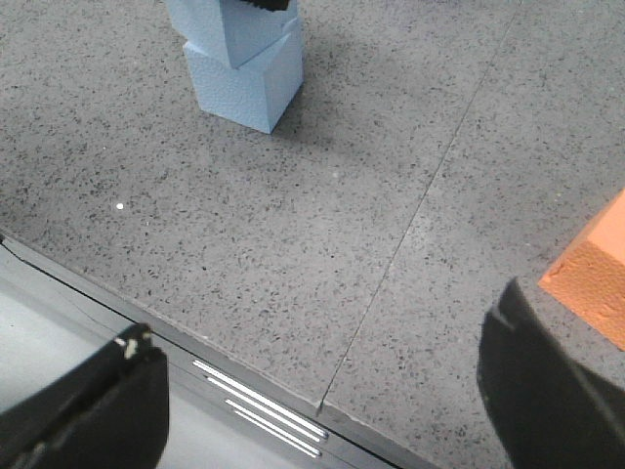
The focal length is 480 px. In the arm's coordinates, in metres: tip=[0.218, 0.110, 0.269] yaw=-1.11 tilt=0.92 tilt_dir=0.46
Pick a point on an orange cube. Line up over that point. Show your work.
Orange cube: pixel (584, 278)
Spot straight below the gripper: (323, 447)
Offset right in the picture ~ 0.145 m
Offset up in the picture ~ 0.079 m
Picture right, in the arm's axes = (cos(yaw), sin(yaw)) = (cos(-1.11), sin(-1.11)) = (0.445, -0.896)
Picture up, in the arm's axes = (-sin(yaw), cos(yaw)) = (0.896, 0.445)
Move = offset right * picture right + offset up * picture up = 0.145 * (0.445, -0.896) + 0.079 * (0.896, 0.445) = (0.135, -0.095) m
Goal = tip + move = (0.218, 0.110) + (0.135, -0.095) = (0.353, 0.015) m
Distance to move = sqrt(0.135**2 + (-0.095)**2) = 0.165 m
Lined up to begin with (within 0.02 m)? 0.165 >= 0.02, so no
